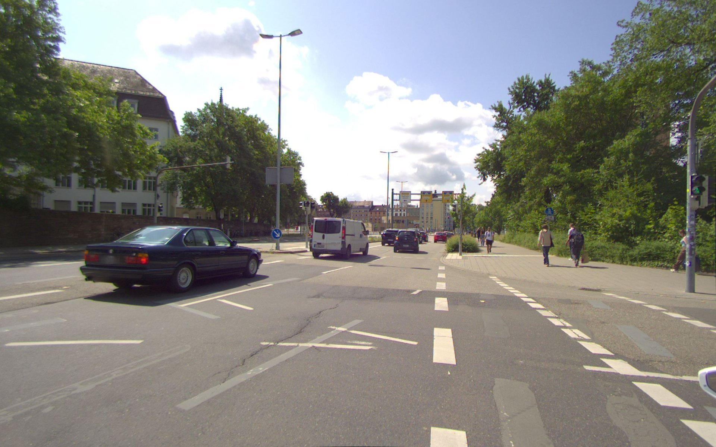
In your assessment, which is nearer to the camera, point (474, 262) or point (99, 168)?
point (474, 262)

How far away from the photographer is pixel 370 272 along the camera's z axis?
1197 cm

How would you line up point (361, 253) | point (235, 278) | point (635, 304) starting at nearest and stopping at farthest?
point (635, 304)
point (235, 278)
point (361, 253)

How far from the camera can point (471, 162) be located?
43.7m

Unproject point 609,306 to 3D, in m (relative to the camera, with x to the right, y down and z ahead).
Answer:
(4.86, 1.51, 7.17)

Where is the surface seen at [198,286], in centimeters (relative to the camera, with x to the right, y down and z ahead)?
(-369, 132, 834)

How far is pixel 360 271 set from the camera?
12.3 m

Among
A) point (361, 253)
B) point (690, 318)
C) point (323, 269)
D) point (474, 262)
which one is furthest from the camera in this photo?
point (361, 253)

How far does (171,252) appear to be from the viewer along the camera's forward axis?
761cm

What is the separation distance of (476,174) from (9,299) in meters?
44.5

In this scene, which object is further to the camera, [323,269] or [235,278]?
[323,269]

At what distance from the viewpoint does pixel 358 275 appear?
11370 millimetres

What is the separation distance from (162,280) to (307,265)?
6537 mm

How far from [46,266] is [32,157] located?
989cm

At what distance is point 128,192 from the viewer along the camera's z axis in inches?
1869

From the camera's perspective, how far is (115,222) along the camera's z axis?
29960 mm

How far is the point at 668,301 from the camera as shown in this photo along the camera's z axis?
784 cm

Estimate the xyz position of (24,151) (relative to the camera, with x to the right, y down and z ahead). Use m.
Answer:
(-16.21, -3.48, 17.72)

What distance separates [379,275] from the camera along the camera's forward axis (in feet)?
37.8

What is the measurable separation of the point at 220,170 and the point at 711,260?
4654cm

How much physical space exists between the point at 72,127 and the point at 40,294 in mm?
19202

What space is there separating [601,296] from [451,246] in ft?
58.7

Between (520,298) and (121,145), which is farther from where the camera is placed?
(121,145)
